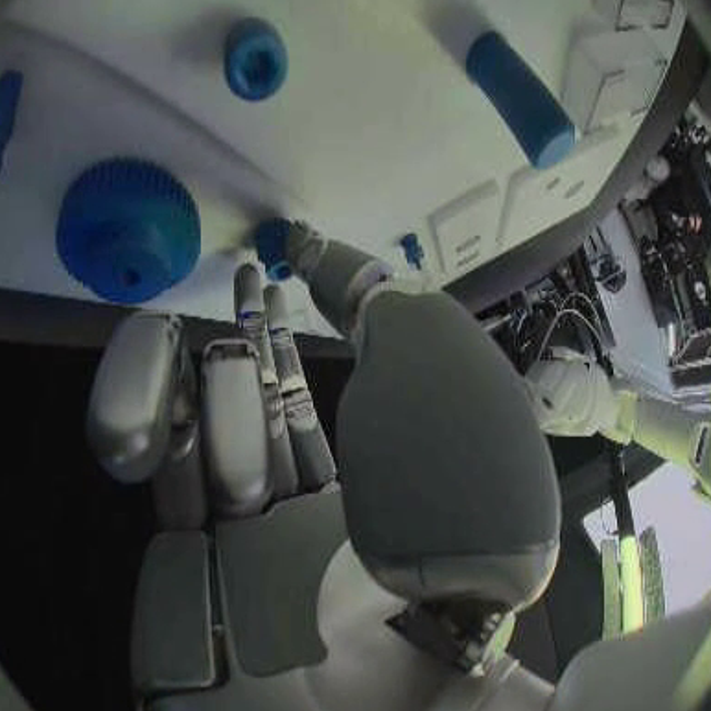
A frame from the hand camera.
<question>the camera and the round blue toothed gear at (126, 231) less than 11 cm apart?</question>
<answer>Yes</answer>
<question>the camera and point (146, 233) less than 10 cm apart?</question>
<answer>Yes</answer>
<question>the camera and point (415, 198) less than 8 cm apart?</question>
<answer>No</answer>
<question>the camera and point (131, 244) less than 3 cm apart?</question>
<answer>No</answer>
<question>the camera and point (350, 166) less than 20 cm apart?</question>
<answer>Yes</answer>
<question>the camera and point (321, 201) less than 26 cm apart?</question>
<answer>Yes</answer>
